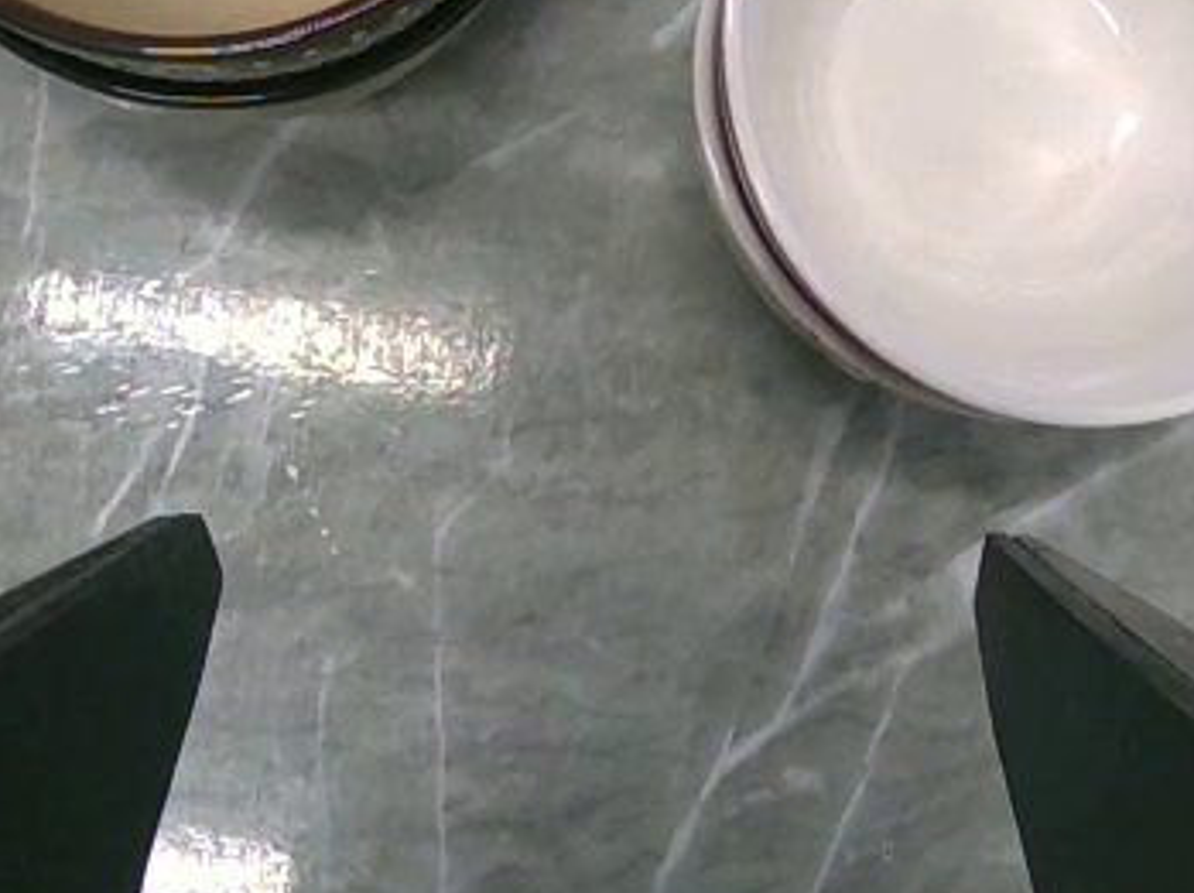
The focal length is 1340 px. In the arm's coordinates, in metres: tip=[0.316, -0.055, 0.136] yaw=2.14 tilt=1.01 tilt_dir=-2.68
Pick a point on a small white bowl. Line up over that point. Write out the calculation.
Small white bowl: at (1096, 49)
Where the gripper would land: (518, 559)
Error right in the image ≈ 0.104 m
Error up in the image ≈ 0.095 m
Image right, in the arm's axes = (cos(yaw), sin(yaw)) = (cos(2.14), sin(2.14)) = (-0.539, 0.842)
Image up, in the arm's axes = (-sin(yaw), cos(yaw)) = (-0.842, -0.539)
Move = error right · image right + error up · image up = 0.104 · (-0.539, 0.842) + 0.095 · (-0.842, -0.539) = (-0.136, 0.036) m
Goal = tip + move = (0.316, -0.055) + (-0.136, 0.036) = (0.180, -0.019) m
Distance to move = √((-0.136)² + 0.036²) = 0.141 m
Lined up before the move (within 0.02 m)? 0.141 ≥ 0.02, so no
